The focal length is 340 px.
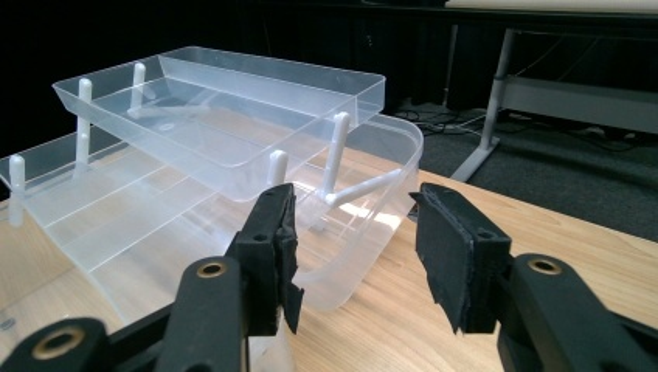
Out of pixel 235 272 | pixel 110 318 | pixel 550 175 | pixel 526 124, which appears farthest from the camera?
pixel 526 124

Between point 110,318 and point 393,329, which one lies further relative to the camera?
point 110,318

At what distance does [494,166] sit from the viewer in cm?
159.7

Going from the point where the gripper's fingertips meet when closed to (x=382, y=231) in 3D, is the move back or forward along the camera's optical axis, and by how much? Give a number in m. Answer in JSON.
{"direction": "forward", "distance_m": 0.209}

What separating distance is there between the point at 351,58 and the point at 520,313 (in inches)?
63.78

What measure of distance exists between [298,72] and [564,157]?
173.6 centimetres

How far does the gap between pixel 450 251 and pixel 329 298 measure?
24.0 centimetres

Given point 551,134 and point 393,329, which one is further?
point 551,134

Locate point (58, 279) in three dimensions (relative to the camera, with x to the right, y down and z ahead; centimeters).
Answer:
(-31.0, 10.8, 38.4)

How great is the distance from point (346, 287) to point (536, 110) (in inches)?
61.37

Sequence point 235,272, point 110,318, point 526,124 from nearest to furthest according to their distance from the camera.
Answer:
point 235,272 < point 110,318 < point 526,124

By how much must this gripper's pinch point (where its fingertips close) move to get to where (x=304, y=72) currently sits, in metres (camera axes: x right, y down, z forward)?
(-0.030, -0.109, 0.190)

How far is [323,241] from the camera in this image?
398mm

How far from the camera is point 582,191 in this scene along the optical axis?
1402 mm

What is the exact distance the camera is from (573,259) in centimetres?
35.3

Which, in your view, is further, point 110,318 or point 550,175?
point 550,175

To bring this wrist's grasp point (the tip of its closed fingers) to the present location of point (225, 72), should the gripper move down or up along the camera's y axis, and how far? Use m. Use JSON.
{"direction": "up", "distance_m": 0.123}

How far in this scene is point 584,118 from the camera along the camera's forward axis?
1.396m

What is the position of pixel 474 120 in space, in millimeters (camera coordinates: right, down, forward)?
(849, -384, 1961)

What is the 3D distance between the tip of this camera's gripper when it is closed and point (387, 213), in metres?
0.208

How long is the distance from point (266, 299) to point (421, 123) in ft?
6.753

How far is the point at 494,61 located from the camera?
1.841 meters

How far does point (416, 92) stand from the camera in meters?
2.185

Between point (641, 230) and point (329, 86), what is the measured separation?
4.848 feet

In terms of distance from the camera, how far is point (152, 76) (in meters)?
0.389

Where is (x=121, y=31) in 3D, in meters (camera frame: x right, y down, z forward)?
(-0.638, -0.477, 1.034)

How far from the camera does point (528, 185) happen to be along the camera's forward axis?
1.466 meters
